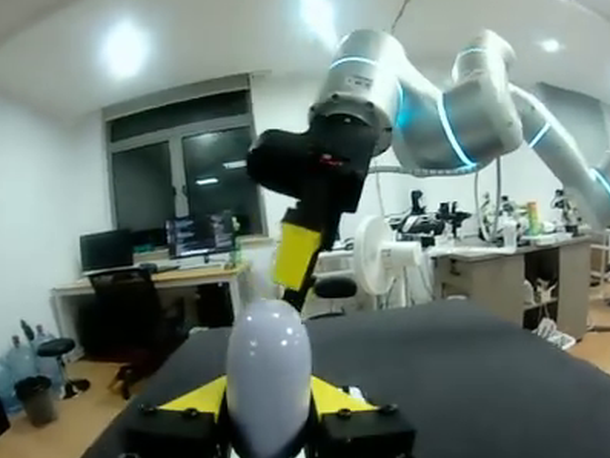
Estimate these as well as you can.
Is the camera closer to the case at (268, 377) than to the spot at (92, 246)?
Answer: yes
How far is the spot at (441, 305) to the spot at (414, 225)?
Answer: That's roughly 1158 mm.
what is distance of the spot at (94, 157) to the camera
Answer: 2866 mm from the camera.
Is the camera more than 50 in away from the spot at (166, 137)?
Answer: yes
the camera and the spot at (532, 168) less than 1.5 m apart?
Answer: no
